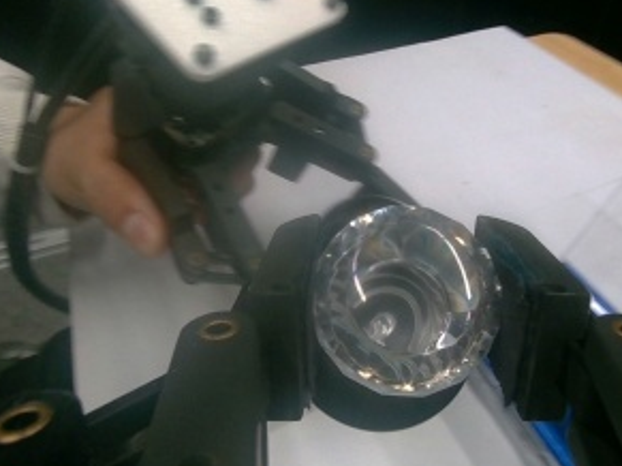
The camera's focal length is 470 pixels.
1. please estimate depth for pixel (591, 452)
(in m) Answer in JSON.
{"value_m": 0.063}
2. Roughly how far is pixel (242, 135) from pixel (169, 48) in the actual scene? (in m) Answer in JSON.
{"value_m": 0.068}
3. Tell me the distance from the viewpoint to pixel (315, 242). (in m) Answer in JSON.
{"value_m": 0.096}
